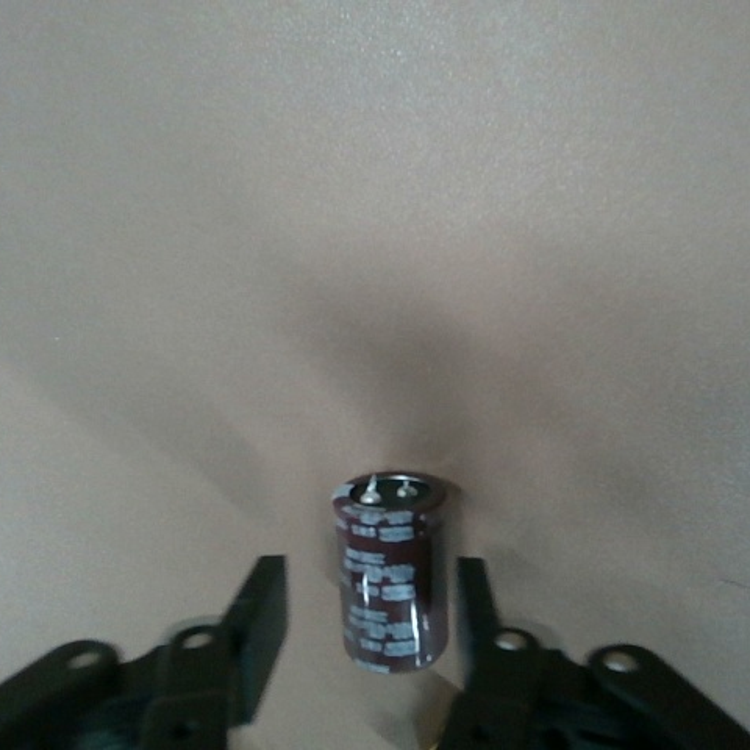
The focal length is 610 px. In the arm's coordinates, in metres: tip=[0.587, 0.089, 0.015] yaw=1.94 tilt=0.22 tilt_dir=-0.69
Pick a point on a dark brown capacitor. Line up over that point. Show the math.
Dark brown capacitor: at (394, 572)
Where the gripper would land: (368, 610)
Error right in the picture ≈ 0.009 m
Error up in the picture ≈ 0.018 m
Picture right, in the arm's axes = (cos(yaw), sin(yaw)) = (cos(1.94), sin(1.94)) = (-0.361, 0.933)
Picture up, in the arm's axes = (-sin(yaw), cos(yaw)) = (-0.933, -0.361)
Move = error right · picture right + error up · picture up = 0.009 · (-0.361, 0.933) + 0.018 · (-0.933, -0.361) = (-0.020, 0.002) m
Target = tip + move = (0.587, 0.089) + (-0.020, 0.002) = (0.567, 0.091) m
Distance to move = √((-0.020)² + 0.002²) = 0.02010 m
Already lined up (within 0.02 m)? 0.02010 ≥ 0.02, so no
